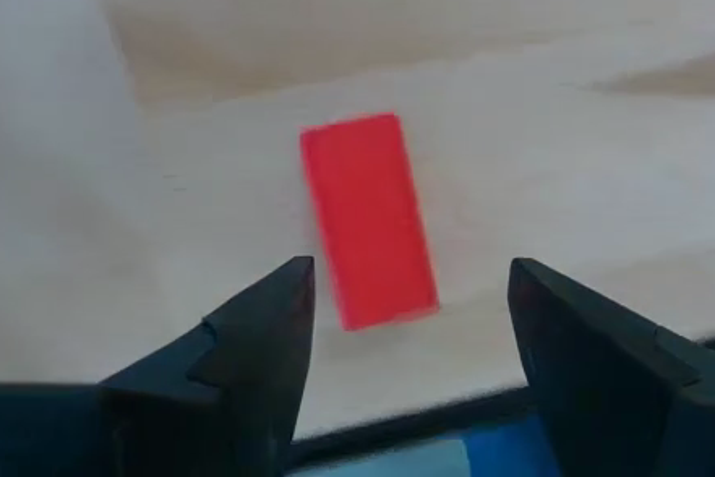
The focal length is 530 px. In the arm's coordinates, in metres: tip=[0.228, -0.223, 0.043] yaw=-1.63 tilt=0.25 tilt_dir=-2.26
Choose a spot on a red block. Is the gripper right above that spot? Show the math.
Red block: pixel (355, 154)
Spot straight below the gripper: (375, 185)
Error right in the image ≈ -0.006 m
Error up in the image ≈ 0.009 m
Image right, in the arm's axes = (cos(yaw), sin(yaw)) = (cos(-1.63), sin(-1.63)) = (-0.059, -0.998)
Image up, in the arm's axes = (-sin(yaw), cos(yaw)) = (0.998, -0.059)
Move = error right * image right + error up * image up = -0.006 * (-0.059, -0.998) + 0.009 * (0.998, -0.059) = (0.009, 0.005) m
Target = tip + move = (0.228, -0.223) + (0.009, 0.005) = (0.237, -0.218) m
Distance to move = sqrt(0.009^2 + 0.005^2) = 0.010 m
Lined up (within 0.02 m)? 0.010 < 0.02, so yes
